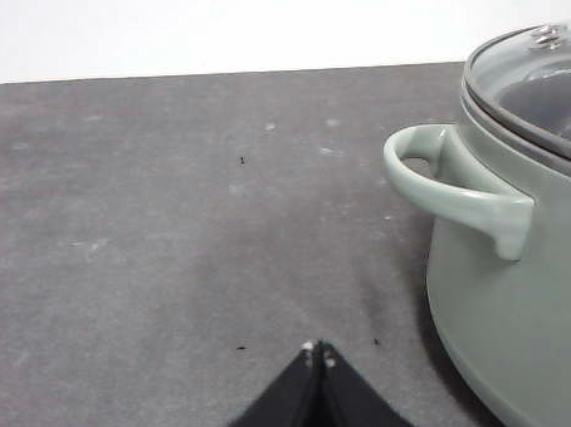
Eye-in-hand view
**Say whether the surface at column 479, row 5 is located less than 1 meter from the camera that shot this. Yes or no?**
yes

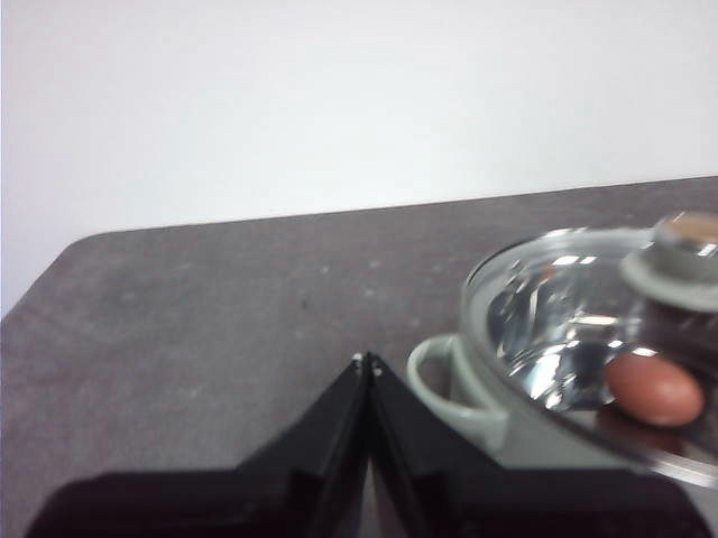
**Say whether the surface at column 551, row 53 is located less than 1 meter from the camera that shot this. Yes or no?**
yes

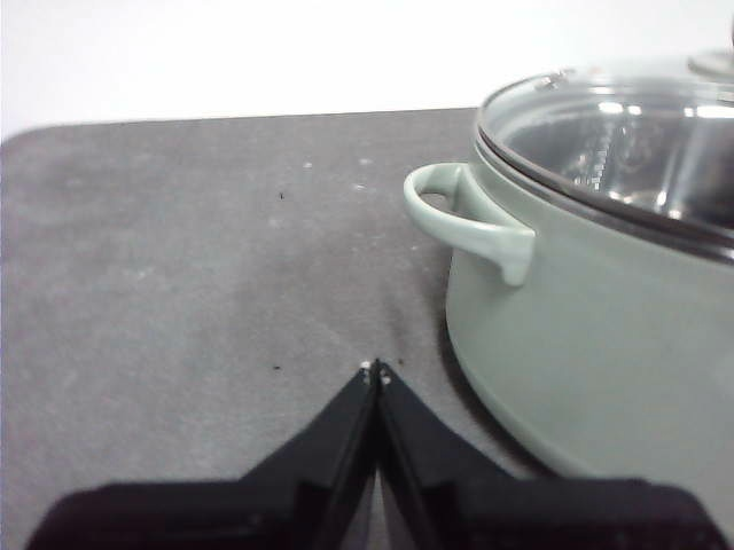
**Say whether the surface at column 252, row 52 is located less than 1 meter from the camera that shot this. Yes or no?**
yes

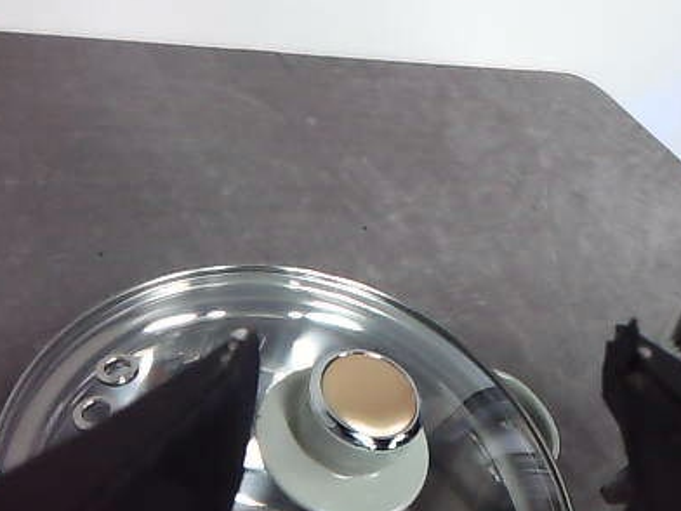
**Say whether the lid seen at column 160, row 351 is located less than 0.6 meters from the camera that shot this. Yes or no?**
yes

